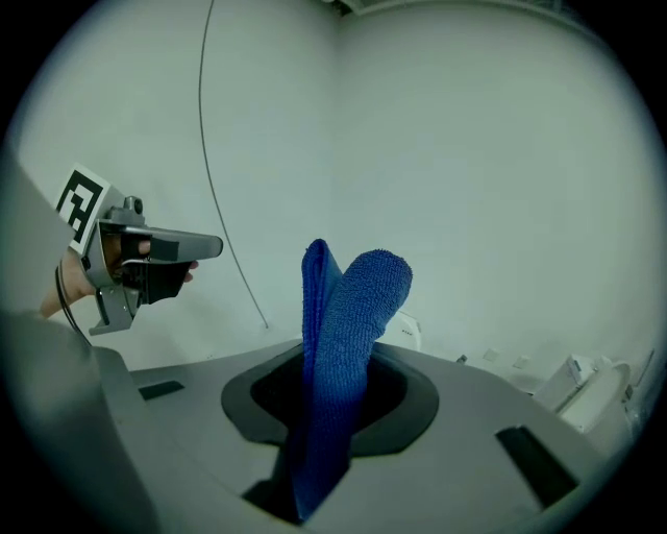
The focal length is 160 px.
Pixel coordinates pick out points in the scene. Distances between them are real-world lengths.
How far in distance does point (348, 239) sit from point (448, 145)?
0.814 metres

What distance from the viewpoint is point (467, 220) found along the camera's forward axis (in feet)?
2.100

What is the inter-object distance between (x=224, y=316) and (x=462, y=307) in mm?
1270

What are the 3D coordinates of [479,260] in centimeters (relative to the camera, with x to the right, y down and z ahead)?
(77.0, -2.0, 65.0)

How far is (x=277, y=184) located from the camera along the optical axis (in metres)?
0.688

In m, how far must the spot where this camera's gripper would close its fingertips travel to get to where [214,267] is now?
0.649

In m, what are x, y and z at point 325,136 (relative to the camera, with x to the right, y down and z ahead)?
(-0.046, -0.806, 0.832)

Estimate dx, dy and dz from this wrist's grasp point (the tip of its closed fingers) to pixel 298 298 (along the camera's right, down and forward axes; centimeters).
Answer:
(-22.6, 18.2, 93.1)

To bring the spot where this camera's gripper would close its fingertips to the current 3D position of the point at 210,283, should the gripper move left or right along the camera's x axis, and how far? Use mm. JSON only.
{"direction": "left", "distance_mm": 497}

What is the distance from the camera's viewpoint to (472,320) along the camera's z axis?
0.736 meters

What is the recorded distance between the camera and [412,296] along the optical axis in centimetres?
93.5

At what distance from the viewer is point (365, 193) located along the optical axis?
3.001ft

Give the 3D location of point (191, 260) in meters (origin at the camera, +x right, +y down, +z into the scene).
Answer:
(-0.151, -0.004, 0.135)

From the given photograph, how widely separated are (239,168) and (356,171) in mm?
675

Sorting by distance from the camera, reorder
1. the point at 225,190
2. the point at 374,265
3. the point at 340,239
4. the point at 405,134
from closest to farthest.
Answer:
the point at 374,265 → the point at 225,190 → the point at 405,134 → the point at 340,239

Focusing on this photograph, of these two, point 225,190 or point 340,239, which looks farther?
point 340,239

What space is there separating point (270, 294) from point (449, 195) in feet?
3.559

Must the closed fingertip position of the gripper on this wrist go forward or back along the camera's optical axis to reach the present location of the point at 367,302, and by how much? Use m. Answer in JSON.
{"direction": "back", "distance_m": 0.023}

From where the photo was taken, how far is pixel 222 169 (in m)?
0.468

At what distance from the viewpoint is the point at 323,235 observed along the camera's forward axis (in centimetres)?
109.2

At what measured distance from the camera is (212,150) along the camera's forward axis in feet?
1.346

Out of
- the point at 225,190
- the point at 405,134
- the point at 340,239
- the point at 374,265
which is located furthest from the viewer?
the point at 340,239

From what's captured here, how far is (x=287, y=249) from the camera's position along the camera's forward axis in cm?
85.2

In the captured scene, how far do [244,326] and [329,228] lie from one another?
837 millimetres

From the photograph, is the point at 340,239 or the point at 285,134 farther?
the point at 340,239

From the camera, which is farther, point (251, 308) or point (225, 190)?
point (251, 308)

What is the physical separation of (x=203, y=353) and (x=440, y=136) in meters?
1.562
